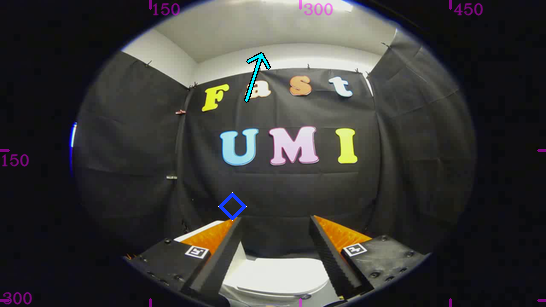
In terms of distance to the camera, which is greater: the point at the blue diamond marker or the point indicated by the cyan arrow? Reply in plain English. The point indicated by the cyan arrow is farther.
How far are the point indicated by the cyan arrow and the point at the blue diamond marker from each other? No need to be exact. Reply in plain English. Best guess: 231 centimetres.
